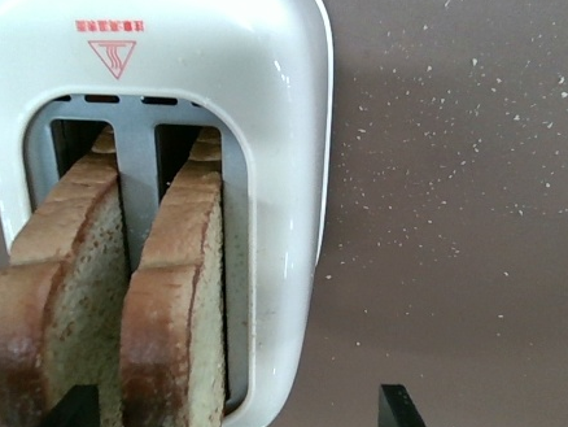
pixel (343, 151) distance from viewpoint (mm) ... 342
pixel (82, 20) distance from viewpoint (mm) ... 166
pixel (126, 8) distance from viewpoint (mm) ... 163
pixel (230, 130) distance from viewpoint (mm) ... 179
